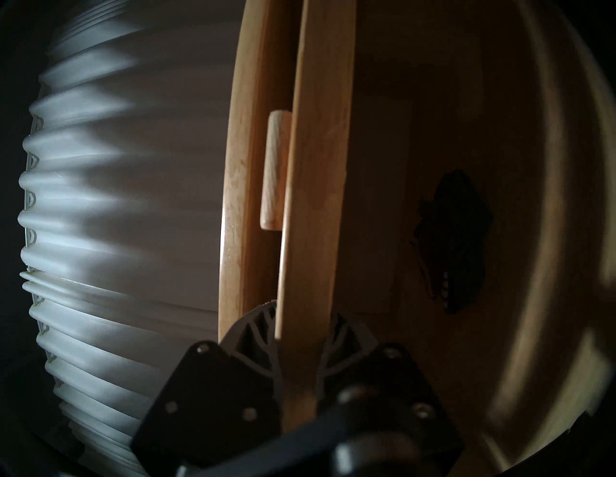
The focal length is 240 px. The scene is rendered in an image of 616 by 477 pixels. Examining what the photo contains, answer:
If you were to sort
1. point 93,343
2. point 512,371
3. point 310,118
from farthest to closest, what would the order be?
1. point 93,343
2. point 512,371
3. point 310,118

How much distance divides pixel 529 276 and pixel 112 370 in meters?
1.68

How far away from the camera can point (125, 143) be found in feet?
3.12

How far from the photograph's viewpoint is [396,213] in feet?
1.27

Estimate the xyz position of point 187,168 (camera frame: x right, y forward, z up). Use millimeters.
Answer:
(-488, 937, 288)

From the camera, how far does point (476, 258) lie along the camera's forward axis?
0.19m

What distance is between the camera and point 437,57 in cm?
23.4

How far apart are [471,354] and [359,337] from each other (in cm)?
18.5

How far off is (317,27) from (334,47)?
10 millimetres

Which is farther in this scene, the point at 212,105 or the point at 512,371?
the point at 212,105

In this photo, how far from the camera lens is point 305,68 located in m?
0.07

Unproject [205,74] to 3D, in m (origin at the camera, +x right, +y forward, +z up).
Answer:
(-0.408, 0.869, 0.672)

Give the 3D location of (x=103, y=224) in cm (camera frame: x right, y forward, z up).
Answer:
(-97.3, 100.1, 6.0)

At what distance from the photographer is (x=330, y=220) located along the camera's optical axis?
7.8 cm

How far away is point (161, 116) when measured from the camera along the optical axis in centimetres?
91.5

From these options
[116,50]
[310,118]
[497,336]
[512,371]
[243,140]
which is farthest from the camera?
[116,50]

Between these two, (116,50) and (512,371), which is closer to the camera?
(512,371)

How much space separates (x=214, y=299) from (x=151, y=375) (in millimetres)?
589

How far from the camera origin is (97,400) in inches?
44.22

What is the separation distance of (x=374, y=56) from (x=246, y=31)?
0.22 meters

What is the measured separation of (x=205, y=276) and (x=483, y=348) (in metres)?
0.99

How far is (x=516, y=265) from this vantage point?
0.15 m

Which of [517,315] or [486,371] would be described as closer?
[517,315]
